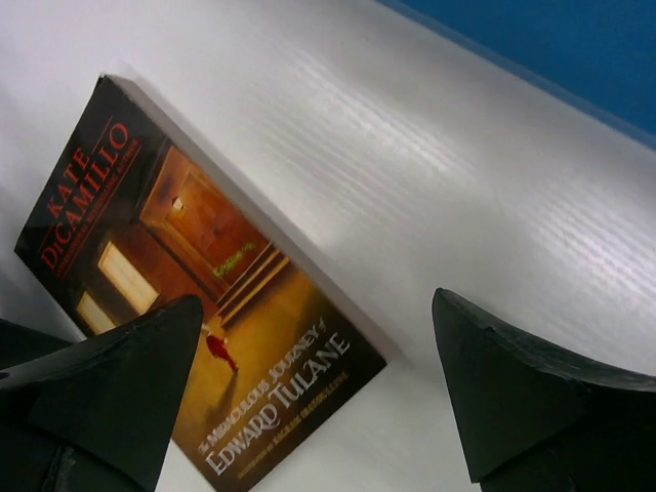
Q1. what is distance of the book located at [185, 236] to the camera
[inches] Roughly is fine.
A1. Estimated at 8 in.

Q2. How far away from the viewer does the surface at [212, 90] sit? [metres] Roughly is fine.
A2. I'd say 0.20 m.

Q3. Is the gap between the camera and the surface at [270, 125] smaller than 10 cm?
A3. No.

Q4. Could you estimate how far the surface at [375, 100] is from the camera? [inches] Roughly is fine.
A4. The depth is 7 in.

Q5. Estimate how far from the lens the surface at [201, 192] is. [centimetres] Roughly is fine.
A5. I'd say 20 cm.

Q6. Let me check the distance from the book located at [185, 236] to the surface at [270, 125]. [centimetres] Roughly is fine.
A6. ~7 cm

